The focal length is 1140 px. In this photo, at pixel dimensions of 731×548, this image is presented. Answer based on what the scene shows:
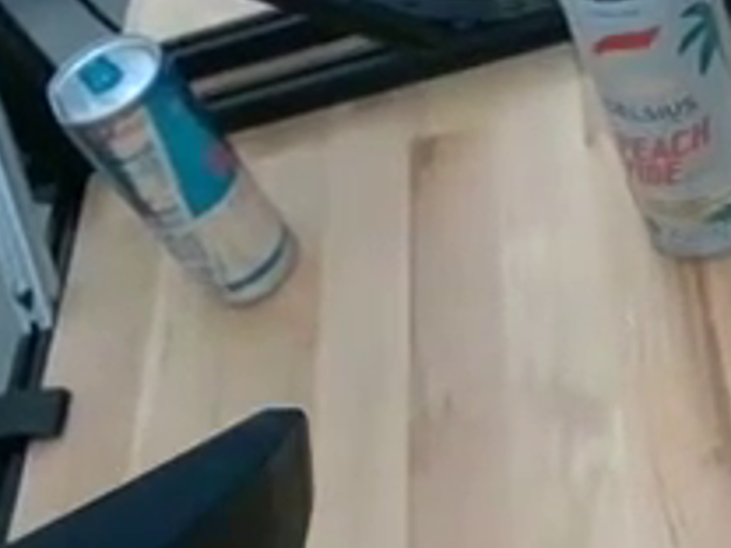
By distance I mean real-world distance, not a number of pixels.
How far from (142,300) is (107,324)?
0.021 metres

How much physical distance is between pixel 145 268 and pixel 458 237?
0.573ft

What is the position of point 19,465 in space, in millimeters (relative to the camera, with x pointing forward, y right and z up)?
(583, -159, -90)

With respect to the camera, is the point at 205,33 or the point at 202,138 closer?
the point at 202,138

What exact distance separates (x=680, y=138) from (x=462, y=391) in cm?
14.9

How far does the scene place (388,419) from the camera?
50.7 centimetres

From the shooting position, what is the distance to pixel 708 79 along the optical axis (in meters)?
0.405

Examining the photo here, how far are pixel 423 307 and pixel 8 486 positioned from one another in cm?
21.3

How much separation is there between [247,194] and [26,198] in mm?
151

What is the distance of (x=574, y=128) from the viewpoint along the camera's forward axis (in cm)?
56.2

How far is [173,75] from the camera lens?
0.504 meters

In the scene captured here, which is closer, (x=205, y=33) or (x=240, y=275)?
(x=240, y=275)

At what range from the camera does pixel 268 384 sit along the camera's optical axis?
548 millimetres

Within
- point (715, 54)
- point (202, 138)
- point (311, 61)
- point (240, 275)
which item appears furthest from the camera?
point (311, 61)

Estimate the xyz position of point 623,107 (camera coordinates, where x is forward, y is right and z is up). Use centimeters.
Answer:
(41.9, 9.7, 6.3)

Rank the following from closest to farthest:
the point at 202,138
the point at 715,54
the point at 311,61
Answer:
1. the point at 715,54
2. the point at 202,138
3. the point at 311,61

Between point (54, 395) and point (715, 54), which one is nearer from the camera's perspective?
point (715, 54)

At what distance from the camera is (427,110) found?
24.13 inches

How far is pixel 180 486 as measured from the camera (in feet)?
0.299

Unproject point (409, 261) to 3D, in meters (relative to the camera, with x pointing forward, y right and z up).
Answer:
(0.556, 0.023, 0.006)

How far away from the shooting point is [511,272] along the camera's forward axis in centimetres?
52.7

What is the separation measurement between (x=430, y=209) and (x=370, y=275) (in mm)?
45

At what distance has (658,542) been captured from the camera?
42.2 centimetres
